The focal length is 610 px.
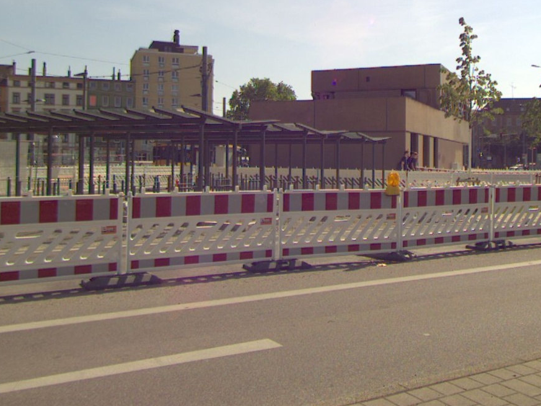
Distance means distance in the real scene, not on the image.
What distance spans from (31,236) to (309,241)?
6.47 metres

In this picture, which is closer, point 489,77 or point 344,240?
point 344,240

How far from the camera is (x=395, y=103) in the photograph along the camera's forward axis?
101ft

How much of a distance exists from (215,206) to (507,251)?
457 cm

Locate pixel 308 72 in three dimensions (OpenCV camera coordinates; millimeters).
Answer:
(2698, -8889, 42575)

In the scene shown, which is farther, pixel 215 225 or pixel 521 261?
pixel 215 225

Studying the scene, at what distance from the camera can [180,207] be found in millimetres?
7965

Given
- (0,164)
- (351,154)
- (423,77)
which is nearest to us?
(0,164)

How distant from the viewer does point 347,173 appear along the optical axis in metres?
32.2

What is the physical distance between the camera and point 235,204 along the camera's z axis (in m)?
8.36

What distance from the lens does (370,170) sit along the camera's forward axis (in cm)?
2826

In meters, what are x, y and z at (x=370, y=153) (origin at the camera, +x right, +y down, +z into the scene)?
(5.27, -2.50, 31.62)

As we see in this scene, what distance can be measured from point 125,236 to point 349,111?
22826 mm

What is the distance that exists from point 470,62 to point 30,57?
2743 centimetres

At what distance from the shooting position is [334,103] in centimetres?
3231

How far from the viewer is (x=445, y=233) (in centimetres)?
1028

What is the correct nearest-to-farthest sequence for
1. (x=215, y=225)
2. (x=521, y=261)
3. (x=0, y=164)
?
(x=521, y=261) < (x=215, y=225) < (x=0, y=164)

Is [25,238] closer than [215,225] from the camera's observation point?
Yes

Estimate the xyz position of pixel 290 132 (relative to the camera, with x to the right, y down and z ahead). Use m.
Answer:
(0.67, -2.31, 20.43)

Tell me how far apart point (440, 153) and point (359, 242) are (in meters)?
32.7

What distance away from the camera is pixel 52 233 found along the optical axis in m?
12.7

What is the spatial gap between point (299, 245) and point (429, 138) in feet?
97.8

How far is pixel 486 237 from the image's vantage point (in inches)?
418
